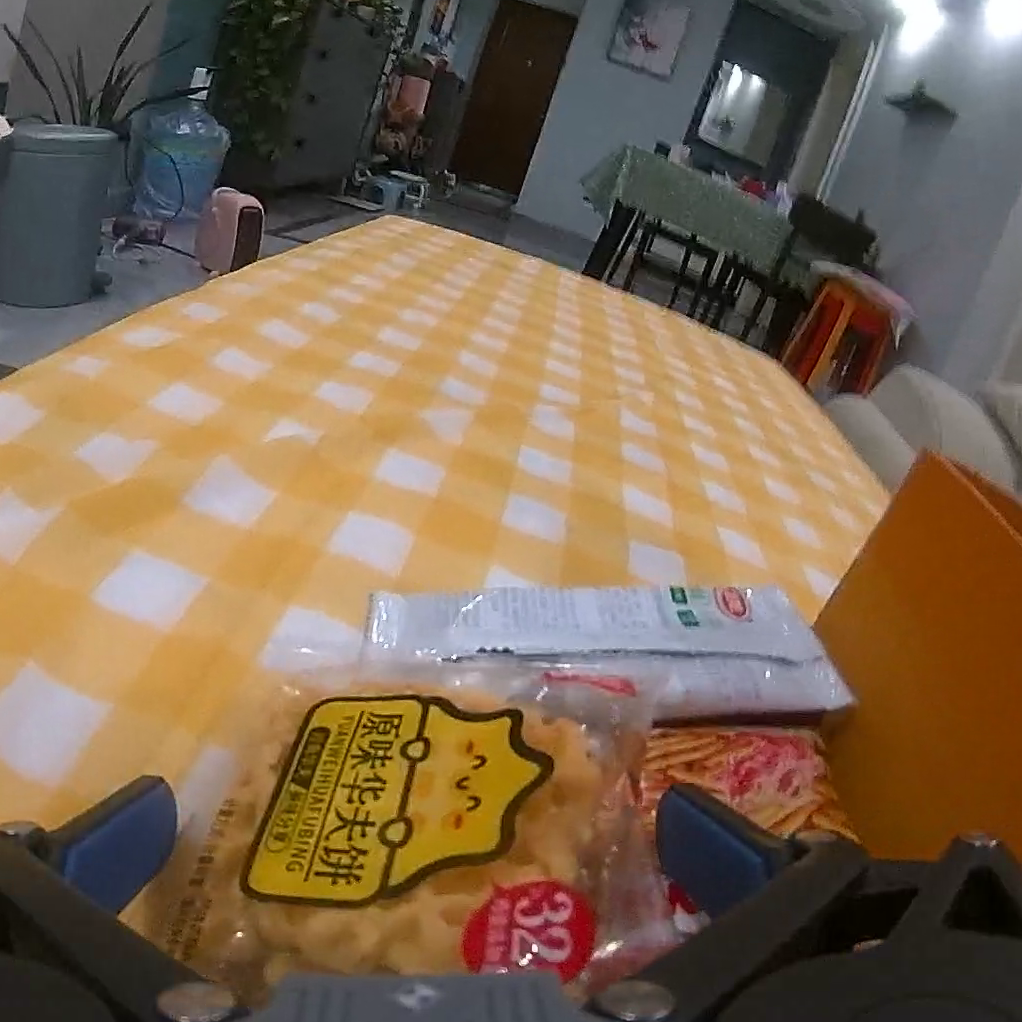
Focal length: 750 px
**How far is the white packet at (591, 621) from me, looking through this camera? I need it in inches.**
8.5 inches

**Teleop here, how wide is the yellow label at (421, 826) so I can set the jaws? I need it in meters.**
0.047 meters

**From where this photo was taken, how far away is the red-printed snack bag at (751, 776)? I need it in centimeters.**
16.3 centimeters

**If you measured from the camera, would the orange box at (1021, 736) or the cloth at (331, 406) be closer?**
the orange box

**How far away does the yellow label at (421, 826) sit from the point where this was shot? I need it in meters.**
0.129 meters

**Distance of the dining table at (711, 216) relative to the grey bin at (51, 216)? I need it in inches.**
101.3 inches

